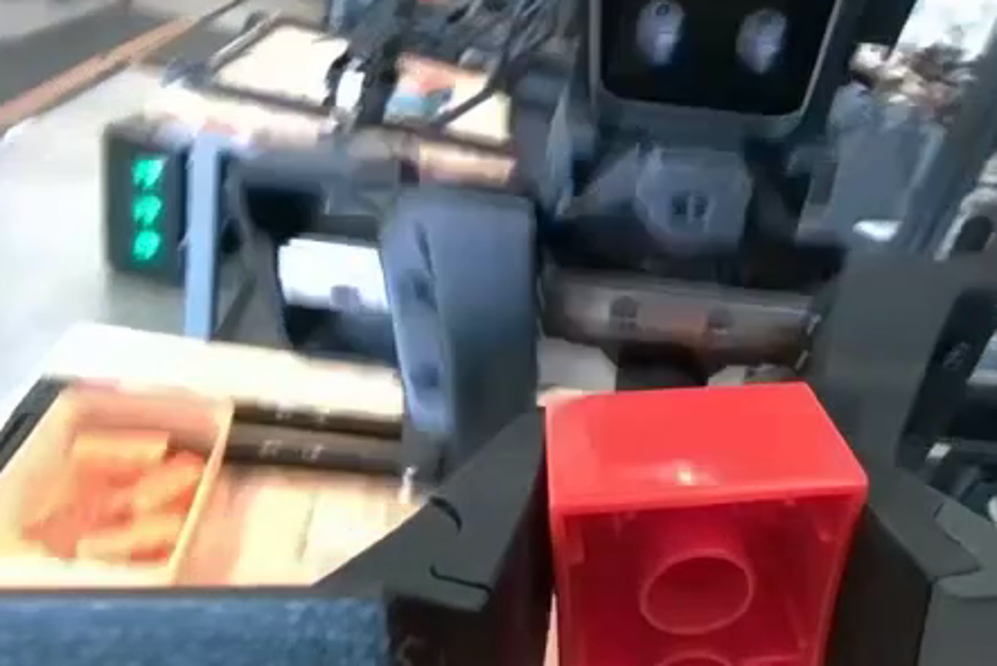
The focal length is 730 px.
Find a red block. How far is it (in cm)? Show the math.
Position in the image: (707, 479)
Edge pixels: (556, 551), (846, 551)
Apparent span = 846 - 556 = 290 px
True span ≈ 3.1 cm
Depth = focal length * true span / apparent span = 730 * 3.1 / 290 = 7.8 cm
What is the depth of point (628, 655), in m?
0.083
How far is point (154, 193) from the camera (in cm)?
223.8
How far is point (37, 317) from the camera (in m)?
2.078
